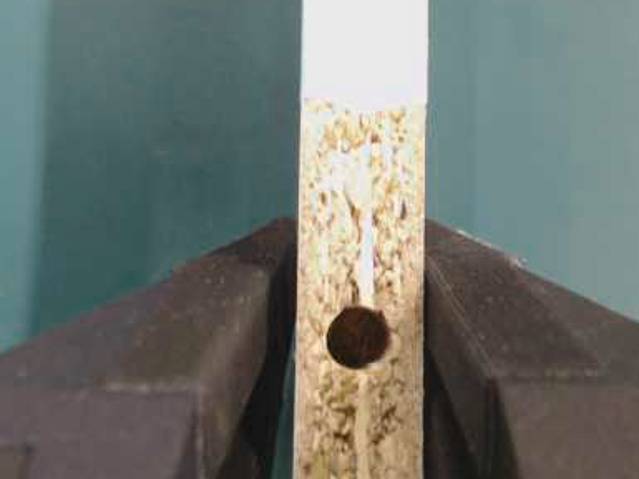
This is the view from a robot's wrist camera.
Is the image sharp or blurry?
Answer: Somewhat blurry
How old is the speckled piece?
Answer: Can't tell from the photo
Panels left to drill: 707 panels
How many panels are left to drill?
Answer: There are 707 panels left to drill.
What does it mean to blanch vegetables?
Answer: Boil briefly, then chill in ice water
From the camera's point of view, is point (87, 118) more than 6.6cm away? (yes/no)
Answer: Yes
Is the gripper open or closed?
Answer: The gripper is closed on the speckled piece.
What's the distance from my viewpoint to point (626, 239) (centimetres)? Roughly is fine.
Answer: Somewhere near 16cm.
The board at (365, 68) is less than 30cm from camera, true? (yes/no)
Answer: Yes
